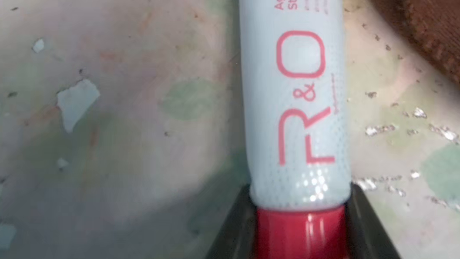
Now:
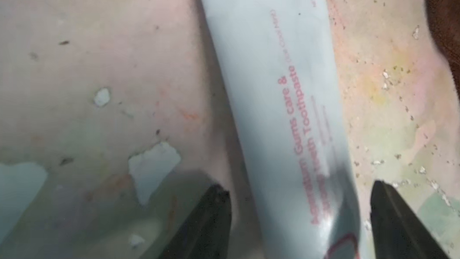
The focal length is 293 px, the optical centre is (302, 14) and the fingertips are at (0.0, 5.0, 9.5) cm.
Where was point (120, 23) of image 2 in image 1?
out of view
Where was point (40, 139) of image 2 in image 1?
out of view
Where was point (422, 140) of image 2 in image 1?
[412, 75]
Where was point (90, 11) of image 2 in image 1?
out of view
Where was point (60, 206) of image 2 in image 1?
[6, 129]
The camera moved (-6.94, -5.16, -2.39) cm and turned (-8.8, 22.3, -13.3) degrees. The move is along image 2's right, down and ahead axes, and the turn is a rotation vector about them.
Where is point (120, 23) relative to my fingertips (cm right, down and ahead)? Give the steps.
Match in image 1: out of view, so can't triangulate
Depth by eye ≈ 8.9 cm
Right of the camera = (x - centre x) · depth / focal length = (120 - 302) · 8.9 / 293 = -5.5 cm
Down from the camera = (y - centre y) · depth / focal length = (23 - 14) · 8.9 / 293 = 0.3 cm
From the fingertips = (right, down, depth) - fingertips = (-5.5, 0.3, 8.9) - (0.0, 5.0, 9.5) = (-5.5, -4.7, -0.6) cm
Between the fingers? no
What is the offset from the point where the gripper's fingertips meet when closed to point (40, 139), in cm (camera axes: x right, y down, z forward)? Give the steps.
Match in image 1: out of view, so can't triangulate
Depth by eye ≈ 7.8 cm
Right of the camera ≈ -7.0 cm
Down from the camera ≈ 3.1 cm
From the fingertips = (right, down, depth) - fingertips = (-7.0, 3.1, 7.8) - (0.0, 5.0, 9.5) = (-7.0, -1.9, -1.7) cm
Between the fingers? no
